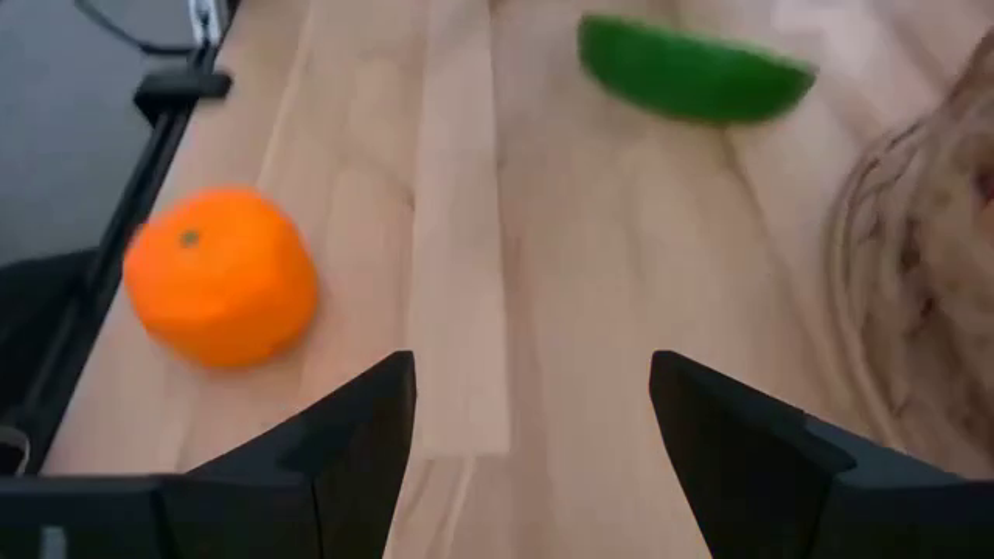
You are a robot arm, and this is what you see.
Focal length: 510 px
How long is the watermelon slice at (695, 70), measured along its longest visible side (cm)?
I'd guess 13.6 centimetres.

